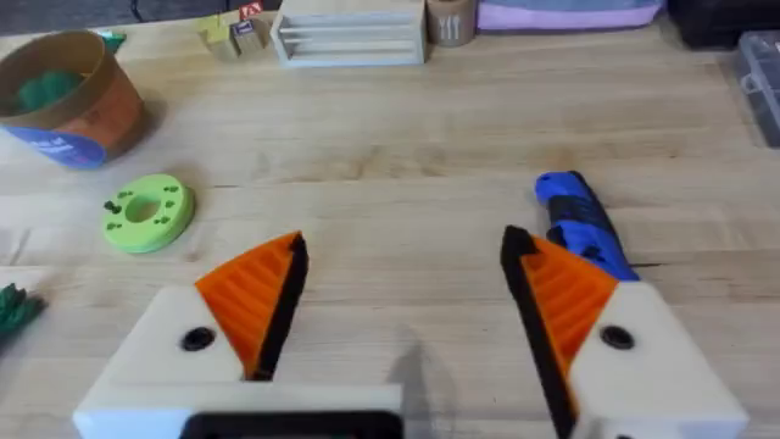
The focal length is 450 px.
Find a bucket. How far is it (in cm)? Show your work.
Location: (85, 128)
Opposite edges: (27, 44), (104, 162)
Size in pixels = sqrt((104 - 27)^2 + (162 - 44)^2) = 141 px
Actual size: about 16.1 cm
Distance from the camera = focal length * actual size / size in pixels = 450 * 16.1 / 141 = 51.4 cm
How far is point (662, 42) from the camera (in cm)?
52.4
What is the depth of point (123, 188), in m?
0.478
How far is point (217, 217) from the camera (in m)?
0.469
